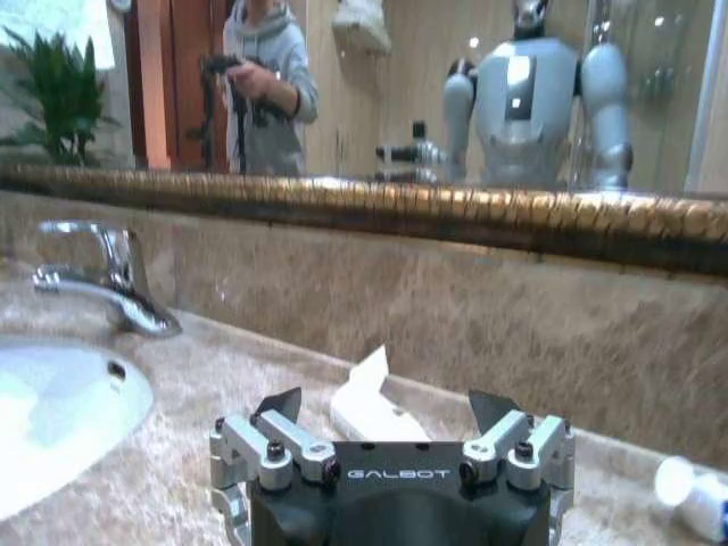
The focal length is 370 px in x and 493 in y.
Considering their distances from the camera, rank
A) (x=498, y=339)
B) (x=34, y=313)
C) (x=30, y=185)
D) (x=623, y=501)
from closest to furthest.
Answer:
(x=623, y=501) → (x=498, y=339) → (x=34, y=313) → (x=30, y=185)

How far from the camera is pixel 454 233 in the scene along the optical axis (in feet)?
1.319

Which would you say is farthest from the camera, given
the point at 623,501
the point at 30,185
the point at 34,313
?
the point at 30,185

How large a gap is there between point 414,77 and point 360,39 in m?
0.340

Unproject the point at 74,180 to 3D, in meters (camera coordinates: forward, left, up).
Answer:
(0.842, 0.672, 0.174)

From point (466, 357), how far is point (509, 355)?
0.045 m

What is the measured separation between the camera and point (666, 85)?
1550 millimetres

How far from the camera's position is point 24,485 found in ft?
1.013

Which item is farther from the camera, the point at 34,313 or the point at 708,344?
the point at 34,313

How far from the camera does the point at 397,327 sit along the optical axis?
450mm

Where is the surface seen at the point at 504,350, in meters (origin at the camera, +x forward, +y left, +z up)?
(0.391, -0.145, -0.055)

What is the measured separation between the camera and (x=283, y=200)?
0.510 meters

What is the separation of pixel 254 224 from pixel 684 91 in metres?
1.830

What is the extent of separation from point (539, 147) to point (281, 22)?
3.279ft

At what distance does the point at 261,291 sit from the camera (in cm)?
56.5

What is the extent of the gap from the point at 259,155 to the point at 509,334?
1.189 meters

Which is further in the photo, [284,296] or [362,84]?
[362,84]

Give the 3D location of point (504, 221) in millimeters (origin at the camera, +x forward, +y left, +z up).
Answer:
(373, -139, 46)

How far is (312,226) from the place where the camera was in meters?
0.502

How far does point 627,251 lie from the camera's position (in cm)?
33.1

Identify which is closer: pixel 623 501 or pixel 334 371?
pixel 623 501

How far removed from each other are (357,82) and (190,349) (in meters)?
1.766

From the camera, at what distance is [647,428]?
337mm
